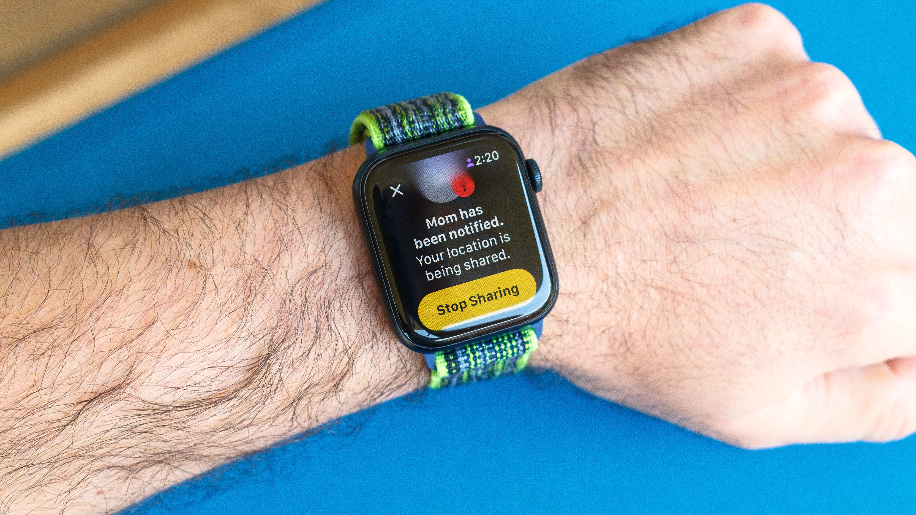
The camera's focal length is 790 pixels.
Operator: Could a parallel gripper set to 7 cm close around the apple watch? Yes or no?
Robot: yes
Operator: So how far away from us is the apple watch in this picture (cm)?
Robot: The depth is 16.4 cm.
